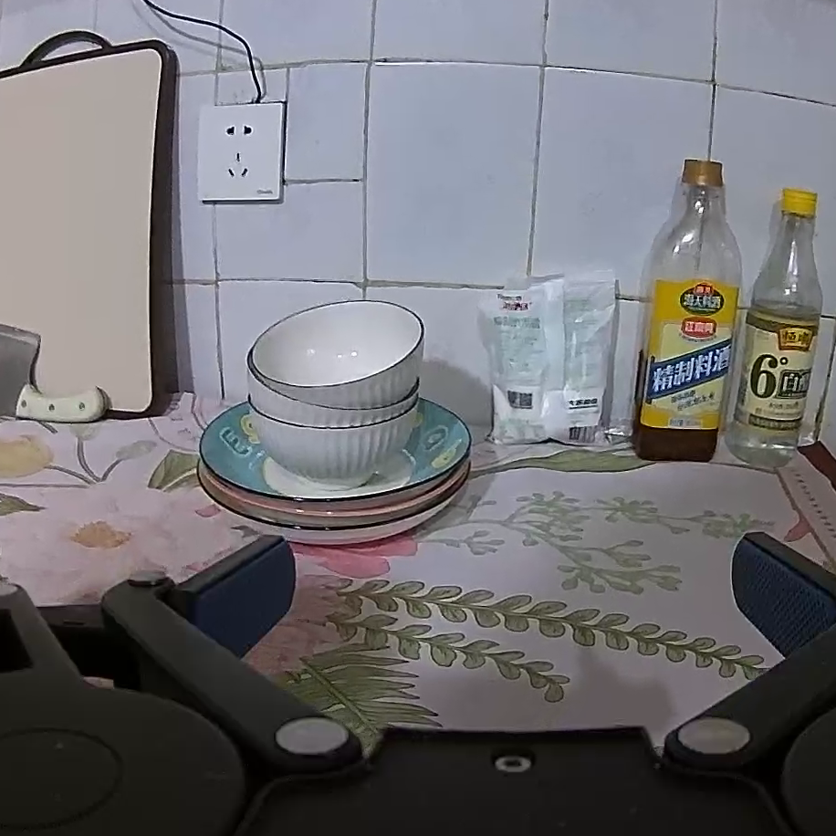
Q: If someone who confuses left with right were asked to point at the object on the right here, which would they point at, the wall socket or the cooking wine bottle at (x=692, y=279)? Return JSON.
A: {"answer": "the wall socket"}
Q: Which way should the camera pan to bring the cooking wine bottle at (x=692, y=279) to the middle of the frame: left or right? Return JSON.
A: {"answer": "right"}
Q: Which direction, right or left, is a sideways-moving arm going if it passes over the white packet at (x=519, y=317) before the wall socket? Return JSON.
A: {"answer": "left"}
